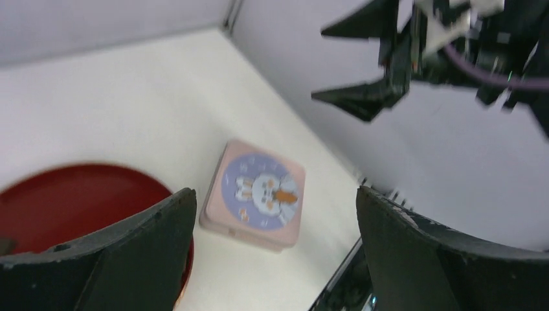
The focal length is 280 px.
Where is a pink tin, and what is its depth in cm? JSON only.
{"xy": [254, 200], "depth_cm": 53.0}
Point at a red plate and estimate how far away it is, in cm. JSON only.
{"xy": [75, 199], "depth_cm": 45.1}
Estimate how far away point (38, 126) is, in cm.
48.4
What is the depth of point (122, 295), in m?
0.078
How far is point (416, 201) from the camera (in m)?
0.788
